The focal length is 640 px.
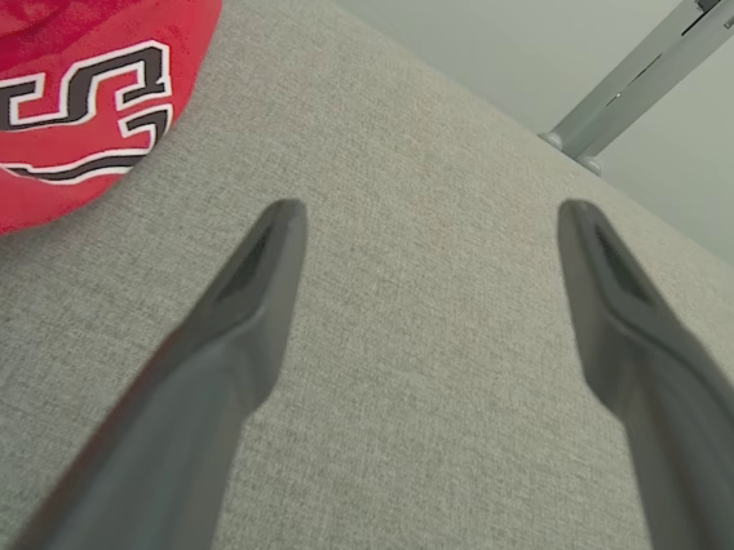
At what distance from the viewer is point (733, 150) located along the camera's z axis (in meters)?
0.776

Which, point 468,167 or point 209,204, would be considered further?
point 468,167

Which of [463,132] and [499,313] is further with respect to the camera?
[463,132]

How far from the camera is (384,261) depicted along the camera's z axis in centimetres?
26.9

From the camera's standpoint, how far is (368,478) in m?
0.215

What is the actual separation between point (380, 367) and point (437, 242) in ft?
0.263

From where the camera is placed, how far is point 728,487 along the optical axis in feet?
0.205

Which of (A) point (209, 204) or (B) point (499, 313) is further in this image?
(B) point (499, 313)

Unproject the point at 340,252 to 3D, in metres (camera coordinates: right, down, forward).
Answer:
(-0.010, -0.009, 0.259)

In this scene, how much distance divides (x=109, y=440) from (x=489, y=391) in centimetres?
20.9

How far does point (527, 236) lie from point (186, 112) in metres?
0.189

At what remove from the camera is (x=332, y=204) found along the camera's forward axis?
0.893 ft

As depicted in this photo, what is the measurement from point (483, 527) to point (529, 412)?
0.055 m

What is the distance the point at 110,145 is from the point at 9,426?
90 mm

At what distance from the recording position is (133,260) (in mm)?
210

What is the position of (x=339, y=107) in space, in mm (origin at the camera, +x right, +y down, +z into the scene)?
(-14, -86, 318)

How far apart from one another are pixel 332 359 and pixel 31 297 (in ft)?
0.316

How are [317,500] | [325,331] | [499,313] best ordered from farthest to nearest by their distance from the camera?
[499,313]
[325,331]
[317,500]

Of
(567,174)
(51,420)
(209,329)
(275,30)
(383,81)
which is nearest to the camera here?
(209,329)

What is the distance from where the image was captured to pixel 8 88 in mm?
202

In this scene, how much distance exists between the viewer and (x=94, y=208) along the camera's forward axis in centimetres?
21.2

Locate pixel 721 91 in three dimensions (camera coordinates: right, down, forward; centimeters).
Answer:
(43.6, -22.3, 72.1)

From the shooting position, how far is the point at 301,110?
29.9 centimetres
